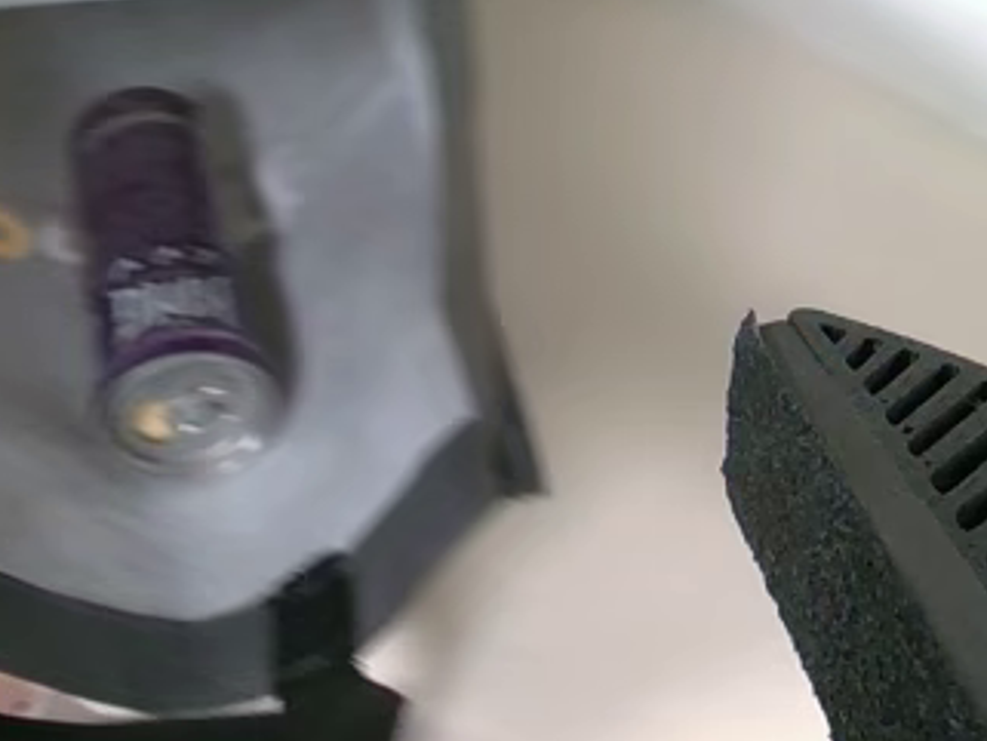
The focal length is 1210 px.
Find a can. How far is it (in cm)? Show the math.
Position in the image: (189, 392)
Opposite edges: (90, 304), (235, 263)
Size in pixels = √((235 − 90)² + (304 − 263)²) = 151 px
Actual size ≈ 4.8 cm
Distance = focal length × actual size ÷ size in pixels = 1210 × 4.8 ÷ 151 = 38.5 cm
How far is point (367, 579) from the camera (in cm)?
31.7
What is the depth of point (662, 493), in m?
0.413
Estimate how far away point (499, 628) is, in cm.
39.6
